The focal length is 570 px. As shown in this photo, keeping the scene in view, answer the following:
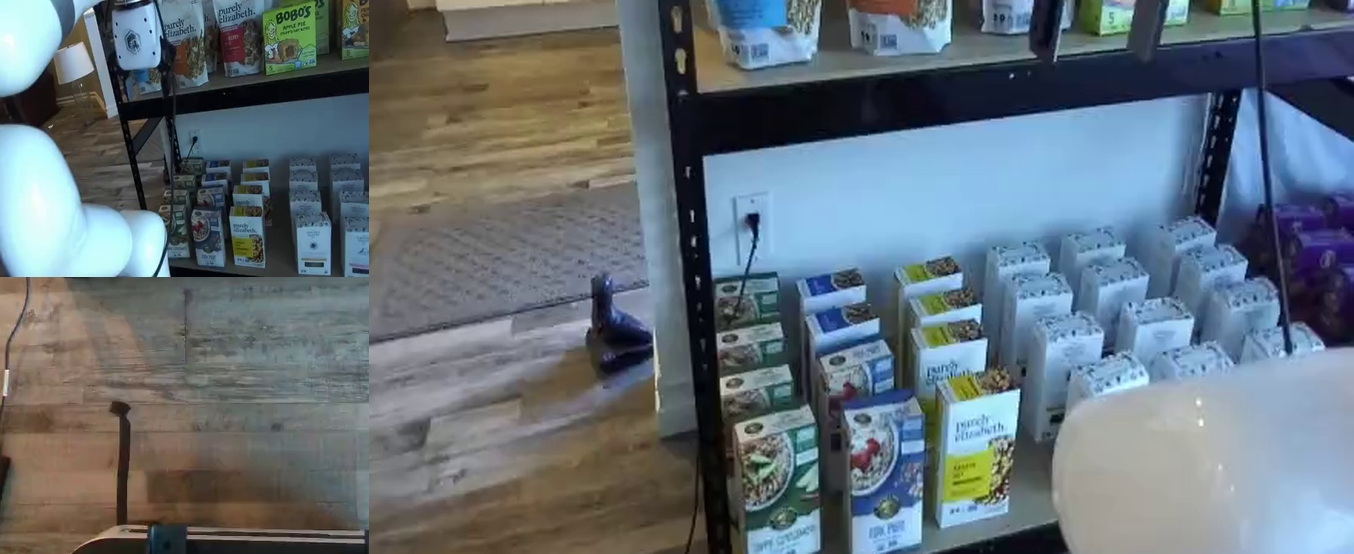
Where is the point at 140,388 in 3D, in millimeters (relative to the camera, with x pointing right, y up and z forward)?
(-76, 47, 995)

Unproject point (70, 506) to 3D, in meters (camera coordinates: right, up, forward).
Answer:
(-0.195, -0.155, 0.996)

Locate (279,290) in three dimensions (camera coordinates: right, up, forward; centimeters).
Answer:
(16.4, 21.5, 97.9)

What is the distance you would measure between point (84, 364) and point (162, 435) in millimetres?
187

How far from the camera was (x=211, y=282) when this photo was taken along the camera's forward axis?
3.255ft

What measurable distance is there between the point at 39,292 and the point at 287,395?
475 mm

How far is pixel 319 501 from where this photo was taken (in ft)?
3.12

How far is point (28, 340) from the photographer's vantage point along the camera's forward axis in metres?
1.02

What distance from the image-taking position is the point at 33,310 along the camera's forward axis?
3.360 ft

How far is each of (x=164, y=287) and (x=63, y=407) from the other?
274mm

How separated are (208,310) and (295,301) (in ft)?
0.50

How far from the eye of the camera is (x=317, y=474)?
3.129 feet

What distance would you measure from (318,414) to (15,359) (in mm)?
537

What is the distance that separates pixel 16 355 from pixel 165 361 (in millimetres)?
266

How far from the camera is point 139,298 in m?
1.00

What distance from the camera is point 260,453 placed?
0.97m

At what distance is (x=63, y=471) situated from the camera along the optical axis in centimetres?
100.2

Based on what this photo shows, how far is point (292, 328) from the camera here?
972mm
